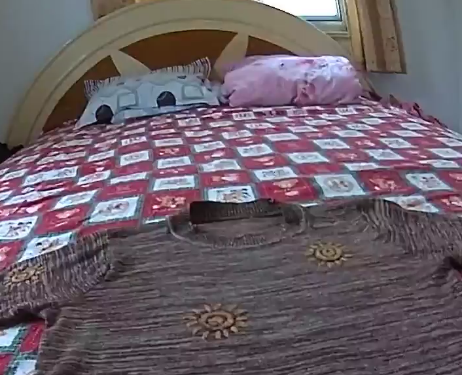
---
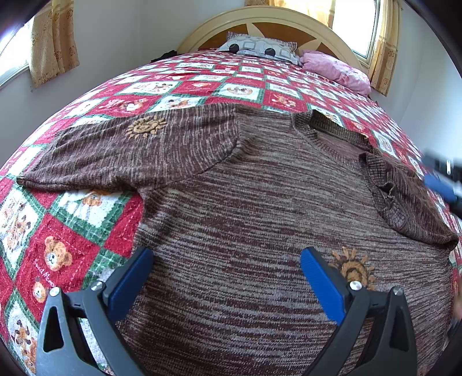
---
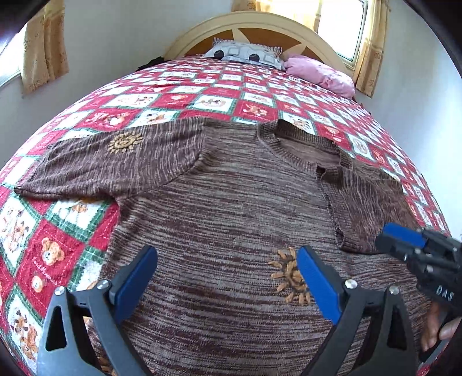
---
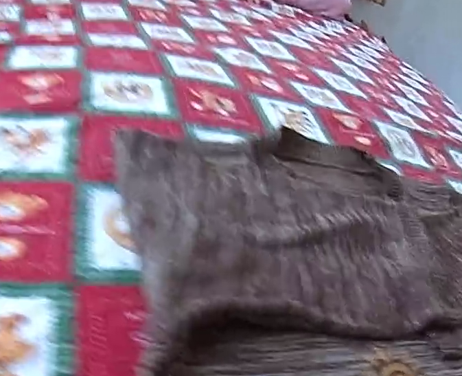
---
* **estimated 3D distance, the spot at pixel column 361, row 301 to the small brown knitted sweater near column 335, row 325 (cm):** 4
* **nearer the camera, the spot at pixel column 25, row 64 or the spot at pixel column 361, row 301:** spot at pixel column 361, row 301
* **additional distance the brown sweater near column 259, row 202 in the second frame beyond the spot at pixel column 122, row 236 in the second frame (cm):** 3
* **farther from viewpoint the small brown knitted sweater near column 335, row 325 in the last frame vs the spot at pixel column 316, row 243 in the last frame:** spot at pixel column 316, row 243 in the last frame
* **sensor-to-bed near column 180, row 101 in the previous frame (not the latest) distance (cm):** 34
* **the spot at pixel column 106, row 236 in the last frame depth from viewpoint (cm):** 26
